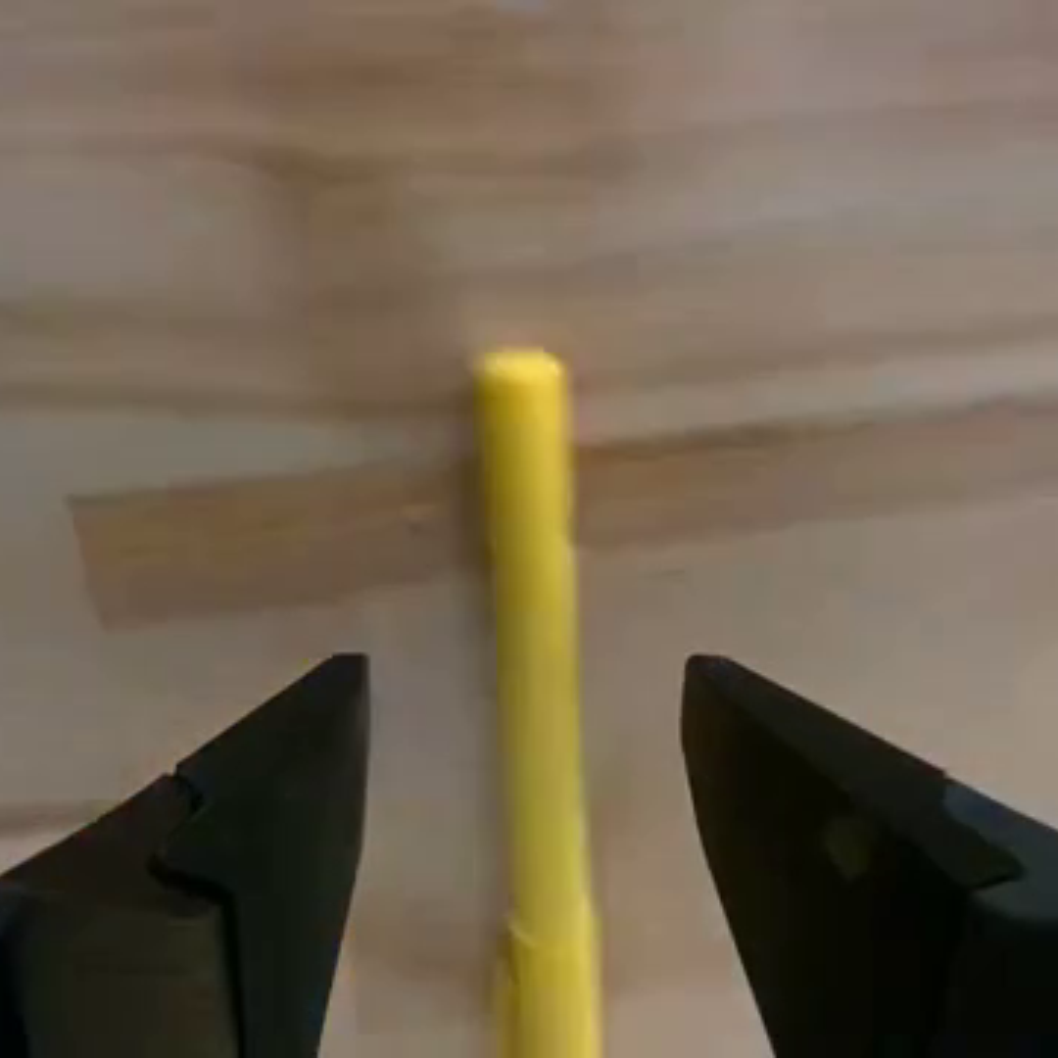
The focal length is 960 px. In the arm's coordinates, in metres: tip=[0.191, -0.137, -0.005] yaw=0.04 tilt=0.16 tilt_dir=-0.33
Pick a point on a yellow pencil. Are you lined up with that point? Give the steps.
Yellow pencil: pixel (551, 974)
Going straight down, the gripper lands at: (513, 631)
Offset right in the picture ≈ 0.007 m
Offset up in the picture ≈ -0.060 m
Picture right, in the arm's axes = (cos(yaw), sin(yaw)) = (cos(0.04), sin(0.04)) = (0.999, 0.040)
Picture up, in the arm's axes = (-sin(yaw), cos(yaw)) = (-0.040, 0.999)
Move = offset right × picture right + offset up × picture up = 0.007 × (0.999, 0.040) + (-0.060) × (-0.040, 0.999) = (0.009, -0.060) m
Goal = tip + move = (0.191, -0.137) + (0.009, -0.060) = (0.200, -0.197) m
Distance to move = √(0.009² + (-0.060)²) = 0.061 m
Lined up (within 0.02 m)? 0.061 ≥ 0.02, so no
